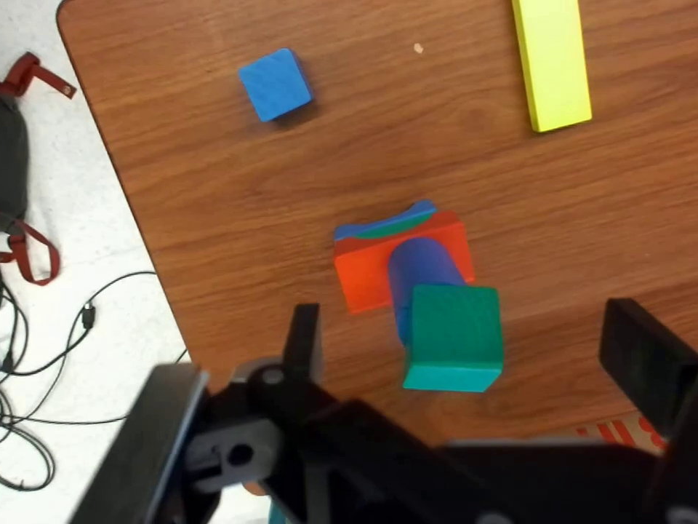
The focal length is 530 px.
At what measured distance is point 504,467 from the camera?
89mm

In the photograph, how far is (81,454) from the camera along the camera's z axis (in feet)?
4.243

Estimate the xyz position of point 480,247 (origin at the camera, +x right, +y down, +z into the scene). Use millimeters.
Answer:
(83, -9, 333)

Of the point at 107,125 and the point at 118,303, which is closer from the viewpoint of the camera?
the point at 107,125

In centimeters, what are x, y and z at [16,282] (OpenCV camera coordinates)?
(-70.6, 4.3, 117.2)

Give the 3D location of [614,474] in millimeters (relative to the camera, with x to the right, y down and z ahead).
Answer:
(44, 35, 86)

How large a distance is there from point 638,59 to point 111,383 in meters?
1.238

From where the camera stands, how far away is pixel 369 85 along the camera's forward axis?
308 millimetres

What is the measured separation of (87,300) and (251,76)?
1054 millimetres

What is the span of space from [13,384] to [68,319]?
0.710 ft

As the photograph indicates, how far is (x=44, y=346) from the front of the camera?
1215mm

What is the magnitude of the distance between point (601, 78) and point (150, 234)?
285 mm

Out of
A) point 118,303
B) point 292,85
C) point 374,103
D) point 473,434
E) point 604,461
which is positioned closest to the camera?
point 604,461

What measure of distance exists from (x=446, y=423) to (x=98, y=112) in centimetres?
29.8

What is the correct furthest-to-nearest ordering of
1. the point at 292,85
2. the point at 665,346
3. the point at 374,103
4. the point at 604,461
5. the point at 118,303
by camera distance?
the point at 118,303, the point at 374,103, the point at 292,85, the point at 665,346, the point at 604,461

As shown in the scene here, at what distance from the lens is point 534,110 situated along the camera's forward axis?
11.75 inches

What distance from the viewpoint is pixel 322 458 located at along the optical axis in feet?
0.299

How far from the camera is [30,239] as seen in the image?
114.3 centimetres

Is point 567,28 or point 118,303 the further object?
point 118,303

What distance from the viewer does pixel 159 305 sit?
3.875ft

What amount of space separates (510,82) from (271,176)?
0.150 meters

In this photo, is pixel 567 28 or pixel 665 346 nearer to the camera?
pixel 665 346

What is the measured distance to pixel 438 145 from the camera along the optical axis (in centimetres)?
31.6
